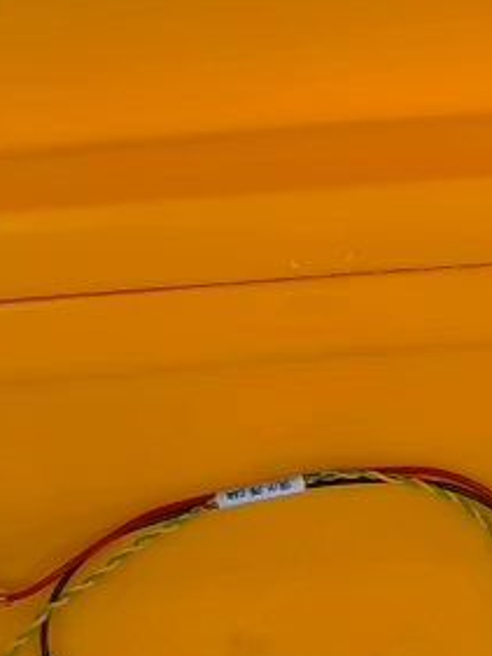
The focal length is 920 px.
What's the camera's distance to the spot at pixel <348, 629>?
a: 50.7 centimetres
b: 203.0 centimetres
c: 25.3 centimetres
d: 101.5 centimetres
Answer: c
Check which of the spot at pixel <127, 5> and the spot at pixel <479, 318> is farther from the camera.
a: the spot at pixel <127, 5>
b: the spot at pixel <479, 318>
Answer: a
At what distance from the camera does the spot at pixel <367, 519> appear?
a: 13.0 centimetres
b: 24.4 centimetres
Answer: b
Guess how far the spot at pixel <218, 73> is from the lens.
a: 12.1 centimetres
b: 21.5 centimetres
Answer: b
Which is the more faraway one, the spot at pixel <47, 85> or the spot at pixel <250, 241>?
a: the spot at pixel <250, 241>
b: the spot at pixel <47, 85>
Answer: b
